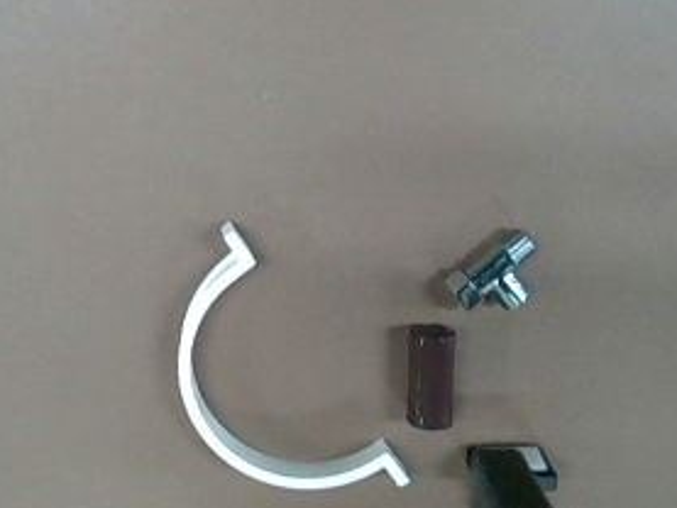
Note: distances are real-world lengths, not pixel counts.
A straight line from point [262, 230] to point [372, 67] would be 12.3 centimeters long.
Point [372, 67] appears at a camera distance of 58.2 centimeters.
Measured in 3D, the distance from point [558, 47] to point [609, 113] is 5.4 centimeters.
